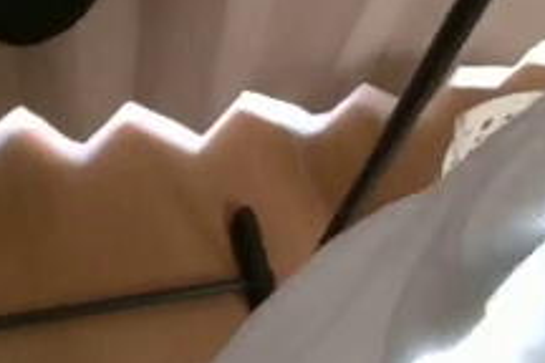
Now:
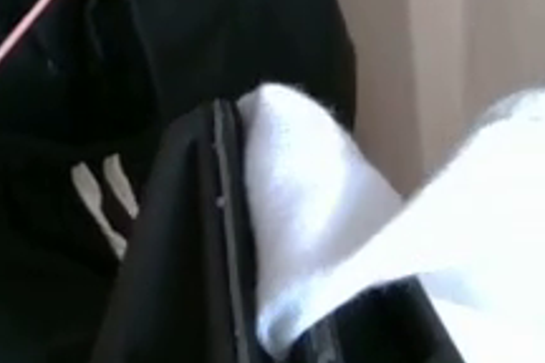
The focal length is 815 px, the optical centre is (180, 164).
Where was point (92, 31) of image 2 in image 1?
out of view
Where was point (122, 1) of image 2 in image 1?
out of view
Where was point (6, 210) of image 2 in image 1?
out of view
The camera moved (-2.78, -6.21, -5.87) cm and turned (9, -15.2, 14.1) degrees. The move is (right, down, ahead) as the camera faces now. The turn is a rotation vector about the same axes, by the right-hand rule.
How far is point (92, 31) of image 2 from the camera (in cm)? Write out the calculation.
Same point in image 1: out of view, so can't triangulate
Estimated depth ≈ 43.9 cm
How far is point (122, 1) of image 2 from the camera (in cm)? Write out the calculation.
Same point in image 1: out of view, so can't triangulate
Estimated depth ≈ 41.4 cm
